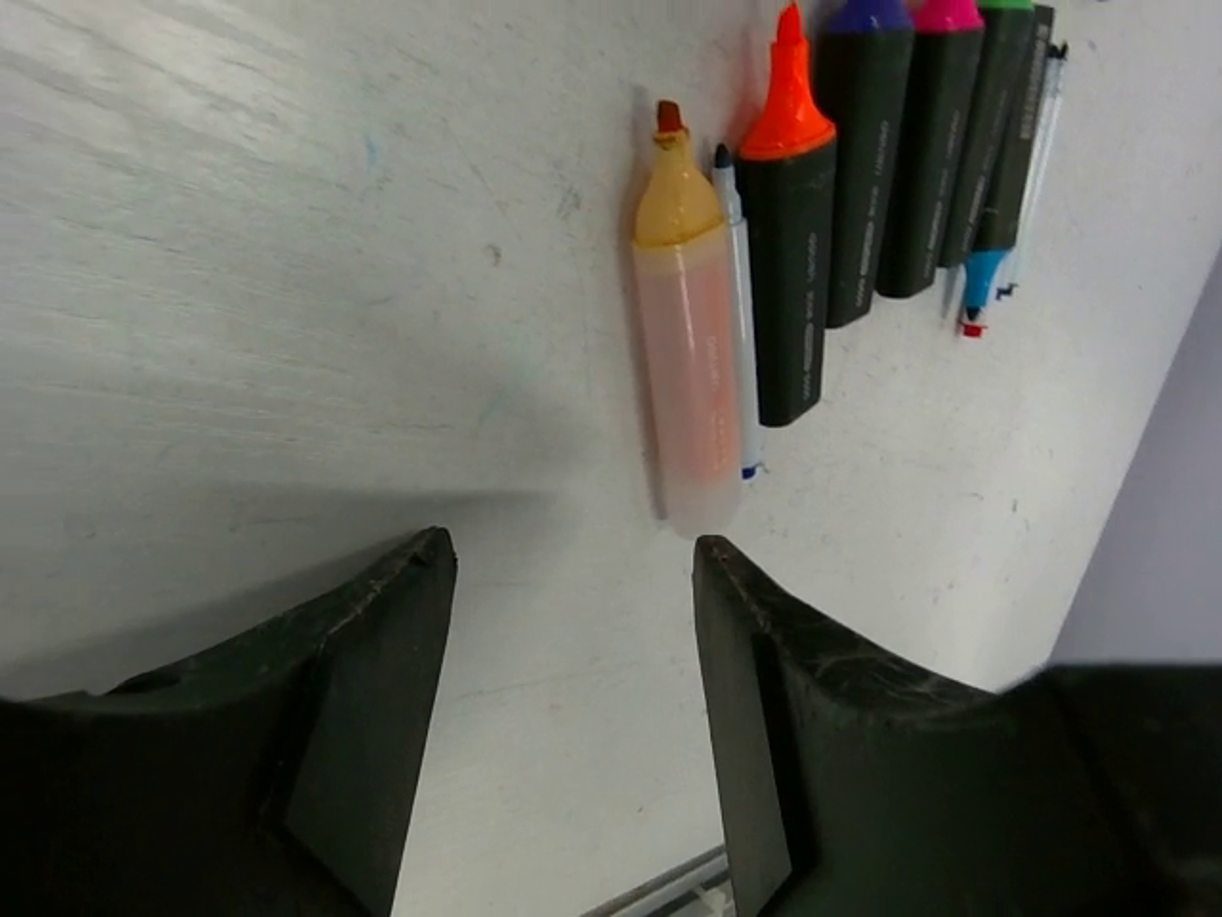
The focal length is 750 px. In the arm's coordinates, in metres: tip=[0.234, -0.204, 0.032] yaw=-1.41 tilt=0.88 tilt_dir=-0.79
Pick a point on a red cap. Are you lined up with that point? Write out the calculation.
Red cap: at (791, 128)
Going straight down, the gripper lands at: (507, 516)
Error right in the image ~ 0.070 m
Error up in the image ~ 0.077 m
Image right, in the arm's axes = (cos(yaw), sin(yaw)) = (cos(-1.41), sin(-1.41)) = (0.160, -0.987)
Image up, in the arm's axes = (-sin(yaw), cos(yaw)) = (0.987, 0.160)
Move = error right * image right + error up * image up = 0.070 * (0.160, -0.987) + 0.077 * (0.987, 0.160) = (0.087, -0.057) m
New position = tip + move = (0.234, -0.204) + (0.087, -0.057) = (0.321, -0.261) m
Distance to move = sqrt(0.087**2 + (-0.057)**2) = 0.104 m
Lined up (within 0.02 m)? 0.104 >= 0.02, so no
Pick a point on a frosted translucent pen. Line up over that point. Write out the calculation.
Frosted translucent pen: at (722, 163)
Going straight down, the gripper lands at: (507, 516)
Error right in the image ~ 0.057 m
Error up in the image ~ 0.070 m
Image right, in the arm's axes = (cos(yaw), sin(yaw)) = (cos(-1.41), sin(-1.41)) = (0.160, -0.987)
Image up, in the arm's axes = (-sin(yaw), cos(yaw)) = (0.987, 0.160)
Move = error right * image right + error up * image up = 0.057 * (0.160, -0.987) + 0.070 * (0.987, 0.160) = (0.078, -0.045) m
New position = tip + move = (0.234, -0.204) + (0.078, -0.045) = (0.312, -0.249) m
Distance to move = sqrt(0.078**2 + (-0.045)**2) = 0.090 m
Lined up before moving (within 0.02 m)? 0.090 >= 0.02, so no
